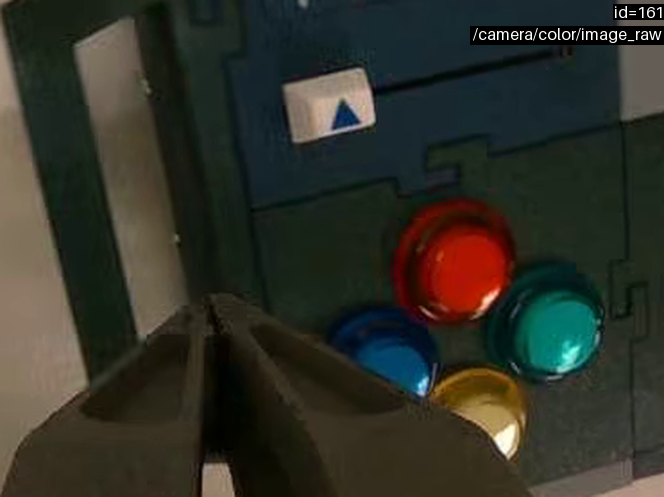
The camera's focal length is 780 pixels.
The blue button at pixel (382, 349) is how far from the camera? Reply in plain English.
20.5 centimetres, roughly.
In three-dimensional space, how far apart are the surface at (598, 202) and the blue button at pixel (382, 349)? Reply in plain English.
The distance is about 7.3 centimetres.
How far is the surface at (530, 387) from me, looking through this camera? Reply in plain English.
Roughly 23.3 centimetres.
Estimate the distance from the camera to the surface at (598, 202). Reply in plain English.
Estimated at 22.8 centimetres.
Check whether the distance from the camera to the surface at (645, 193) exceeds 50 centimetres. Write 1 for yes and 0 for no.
0
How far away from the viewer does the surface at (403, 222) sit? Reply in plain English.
It's roughly 20.9 centimetres from the lens.
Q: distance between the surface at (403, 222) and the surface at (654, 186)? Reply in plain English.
7.2 centimetres
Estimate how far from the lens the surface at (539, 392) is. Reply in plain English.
The surface at (539, 392) sits about 23.6 centimetres away.
